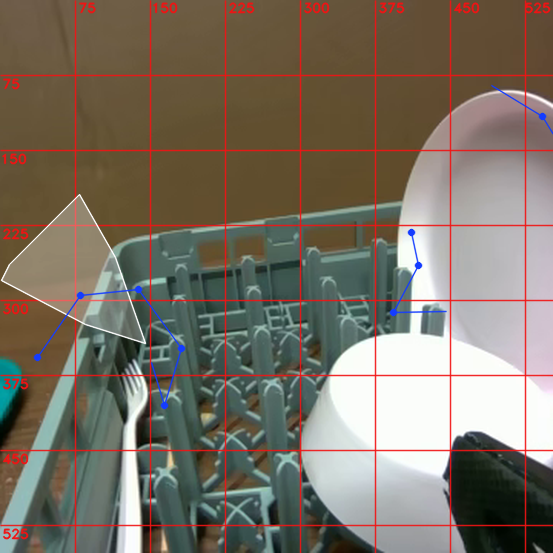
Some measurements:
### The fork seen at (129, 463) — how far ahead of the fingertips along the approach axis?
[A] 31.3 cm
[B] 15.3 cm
B

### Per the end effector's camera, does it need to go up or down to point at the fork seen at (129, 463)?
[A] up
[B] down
B

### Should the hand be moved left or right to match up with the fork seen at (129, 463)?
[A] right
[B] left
B

